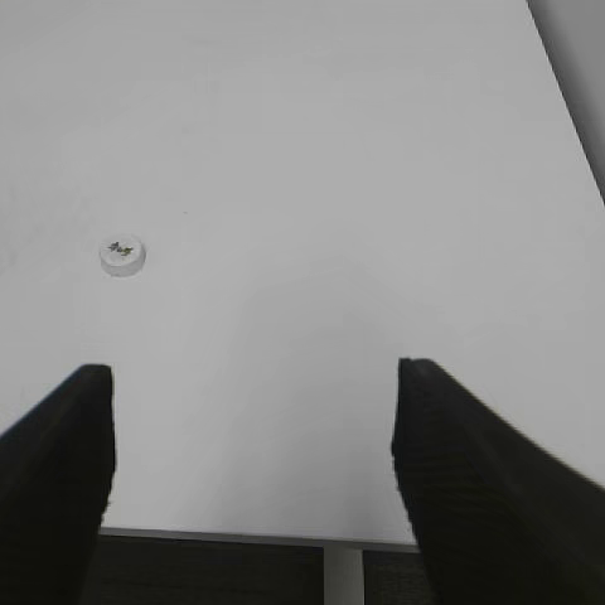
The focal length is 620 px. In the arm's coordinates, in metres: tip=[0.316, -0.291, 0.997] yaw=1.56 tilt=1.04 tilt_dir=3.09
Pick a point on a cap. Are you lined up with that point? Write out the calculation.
Cap: at (121, 255)
Spot straight below the gripper: (216, 599)
Offset right in the image: about -0.070 m
Offset up in the image: about 0.209 m
Image right, in the arm's axes = (cos(yaw), sin(yaw)) = (cos(1.56), sin(1.56)) = (0.011, 1.000)
Image up, in the arm's axes = (-sin(yaw), cos(yaw)) = (-1.000, 0.011)
Move = offset right * image right + offset up * image up = -0.070 * (0.011, 1.000) + 0.209 * (-1.000, 0.011) = (-0.210, -0.068) m
Target = tip + move = (0.316, -0.291) + (-0.210, -0.068) = (0.106, -0.359) m
Length of the move = sqrt((-0.210)^2 + (-0.068)^2) = 0.221 m
Lined up (within 0.02 m)? 0.221 >= 0.02, so no
